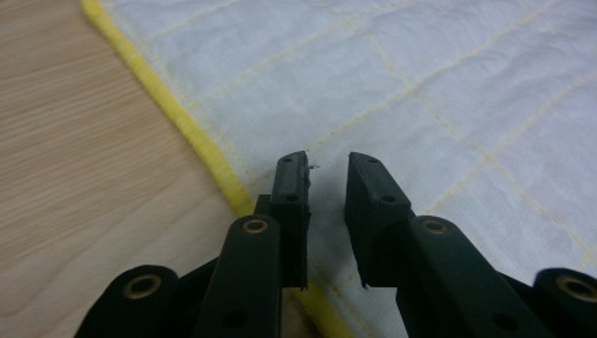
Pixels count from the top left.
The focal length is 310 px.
> If you measured from the camera, how much farther would the point at 331,102 be than the point at 35,228 in millimeters? Number only.
32
> Estimate how far from the lens the point at 106,164 is. Use millimeters. Number only.
114
> Would you say the point at 480,104 sits under 300 mm away from the camera?
yep
> So how far away from us is the point at 355,121 in this picture in millimeters? Number only.
130
